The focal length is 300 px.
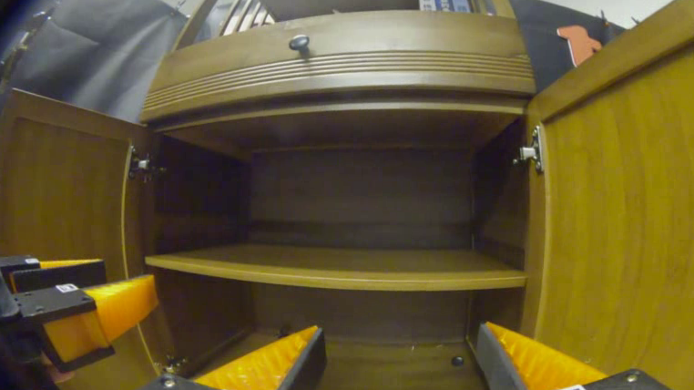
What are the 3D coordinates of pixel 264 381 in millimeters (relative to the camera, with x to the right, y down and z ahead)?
(-36, 79, 88)

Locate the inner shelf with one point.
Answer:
[333,267]

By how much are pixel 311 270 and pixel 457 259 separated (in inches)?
9.87

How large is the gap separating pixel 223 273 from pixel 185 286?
166mm

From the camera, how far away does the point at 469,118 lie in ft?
1.074

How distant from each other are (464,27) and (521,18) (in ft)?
2.410

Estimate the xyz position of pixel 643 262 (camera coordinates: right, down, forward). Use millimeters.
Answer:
(182, 46, 106)

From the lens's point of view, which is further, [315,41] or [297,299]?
[297,299]

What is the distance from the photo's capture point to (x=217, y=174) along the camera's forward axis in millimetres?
582

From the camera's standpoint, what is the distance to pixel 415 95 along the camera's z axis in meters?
0.305

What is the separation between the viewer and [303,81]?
0.319m

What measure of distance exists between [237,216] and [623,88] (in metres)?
0.730

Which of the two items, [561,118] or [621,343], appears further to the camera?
[561,118]

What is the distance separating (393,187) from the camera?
0.652 m

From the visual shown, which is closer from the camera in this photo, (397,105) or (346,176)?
(397,105)

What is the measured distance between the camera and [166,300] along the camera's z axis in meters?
0.395

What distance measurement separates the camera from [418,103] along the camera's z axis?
1.006 ft

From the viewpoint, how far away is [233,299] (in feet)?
2.009
